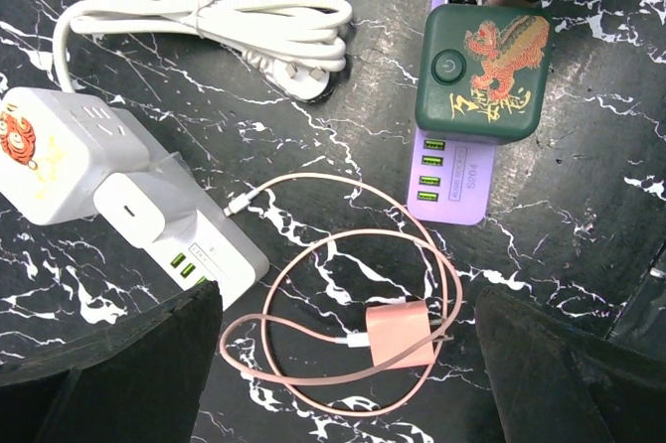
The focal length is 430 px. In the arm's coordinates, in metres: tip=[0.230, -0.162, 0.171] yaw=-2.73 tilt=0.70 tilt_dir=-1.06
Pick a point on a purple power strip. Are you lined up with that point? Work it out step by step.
Purple power strip: pixel (450, 163)
Spot straight below the gripper: (369, 228)
Gap right in the picture ≈ 0.051 m
Gap up in the picture ≈ 0.044 m
Picture right, in the arm's axes = (cos(yaw), sin(yaw)) = (cos(-2.73), sin(-2.73)) = (-0.916, -0.400)
Picture up, in the arm's axes = (-sin(yaw), cos(yaw)) = (0.400, -0.916)
Move = gap right × picture right + gap up × picture up = 0.051 × (-0.916, -0.400) + 0.044 × (0.400, -0.916) = (-0.029, -0.061) m
Target = tip + move = (0.230, -0.162) + (-0.029, -0.061) = (0.201, -0.223) m
Length of the move = √((-0.029)² + (-0.061)²) = 0.068 m
Lined up (within 0.02 m)? 0.068 ≥ 0.02, so no
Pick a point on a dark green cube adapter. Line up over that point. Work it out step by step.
Dark green cube adapter: pixel (486, 42)
Spot straight below the gripper: (369, 228)
Gap right in the picture ≈ 0.056 m
Gap up in the picture ≈ 0.098 m
Picture right, in the arm's axes = (cos(yaw), sin(yaw)) = (cos(-2.73), sin(-2.73)) = (-0.916, -0.400)
Picture up, in the arm's axes = (-sin(yaw), cos(yaw)) = (0.400, -0.916)
Move = gap right × picture right + gap up × picture up = 0.056 × (-0.916, -0.400) + 0.098 × (0.400, -0.916) = (-0.012, -0.112) m
Target = tip + move = (0.230, -0.162) + (-0.012, -0.112) = (0.218, -0.274) m
Length of the move = √((-0.012)² + (-0.112)²) = 0.113 m
Lined up before the move (within 0.02 m)? 0.113 ≥ 0.02, so no
